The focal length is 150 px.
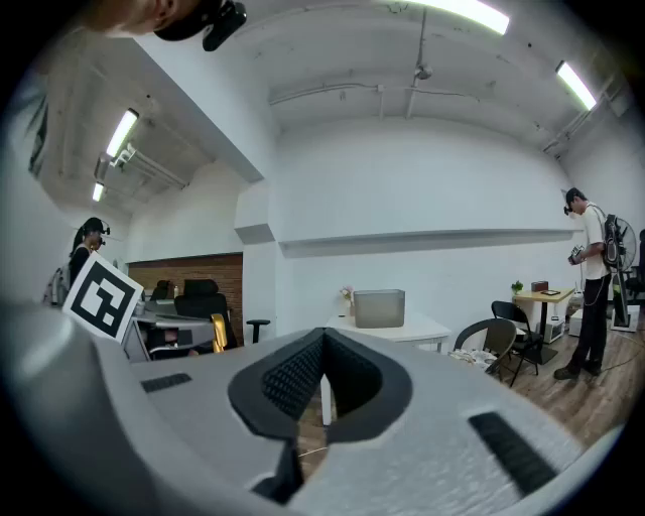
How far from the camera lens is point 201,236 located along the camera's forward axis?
71.49 inches

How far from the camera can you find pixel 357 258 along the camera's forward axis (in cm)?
146.9

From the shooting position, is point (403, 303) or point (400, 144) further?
point (400, 144)

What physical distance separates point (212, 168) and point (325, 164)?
82.89 inches

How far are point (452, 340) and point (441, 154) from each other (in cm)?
202.5

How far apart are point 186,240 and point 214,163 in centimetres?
143.2

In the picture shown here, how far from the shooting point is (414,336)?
0.72 m

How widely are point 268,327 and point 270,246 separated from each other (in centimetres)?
78.2

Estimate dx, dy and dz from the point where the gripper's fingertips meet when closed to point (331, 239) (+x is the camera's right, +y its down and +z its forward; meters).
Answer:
(0.078, -0.199, 1.359)

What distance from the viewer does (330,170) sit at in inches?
60.40

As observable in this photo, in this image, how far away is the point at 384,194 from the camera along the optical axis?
136.8cm

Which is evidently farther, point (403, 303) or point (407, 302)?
point (407, 302)

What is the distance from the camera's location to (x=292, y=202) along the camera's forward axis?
1.55 m

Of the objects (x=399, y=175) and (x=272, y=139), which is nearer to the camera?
(x=399, y=175)

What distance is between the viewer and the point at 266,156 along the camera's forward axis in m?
1.50

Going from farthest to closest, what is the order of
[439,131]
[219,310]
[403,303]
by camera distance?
[439,131]
[219,310]
[403,303]

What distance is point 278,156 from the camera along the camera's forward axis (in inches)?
68.13

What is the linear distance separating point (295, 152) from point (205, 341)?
2079 mm

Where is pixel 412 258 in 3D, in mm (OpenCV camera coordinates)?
(865, 40, 1358)

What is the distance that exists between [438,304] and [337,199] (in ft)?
4.73

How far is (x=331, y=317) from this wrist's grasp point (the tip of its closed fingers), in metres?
1.29

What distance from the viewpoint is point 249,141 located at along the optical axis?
1.19 metres

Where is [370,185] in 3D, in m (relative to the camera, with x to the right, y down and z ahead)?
(0.466, -0.685, 1.412)

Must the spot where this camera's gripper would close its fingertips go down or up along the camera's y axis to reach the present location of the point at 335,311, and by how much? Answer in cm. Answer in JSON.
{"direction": "down", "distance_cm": 50.3}

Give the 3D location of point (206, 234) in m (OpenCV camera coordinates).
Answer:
(-1.633, -0.279, 1.798)

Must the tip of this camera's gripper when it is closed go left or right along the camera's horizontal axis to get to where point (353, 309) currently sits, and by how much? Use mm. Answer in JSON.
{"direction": "right", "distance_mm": 271}

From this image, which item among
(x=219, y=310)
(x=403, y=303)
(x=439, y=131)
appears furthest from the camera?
(x=439, y=131)
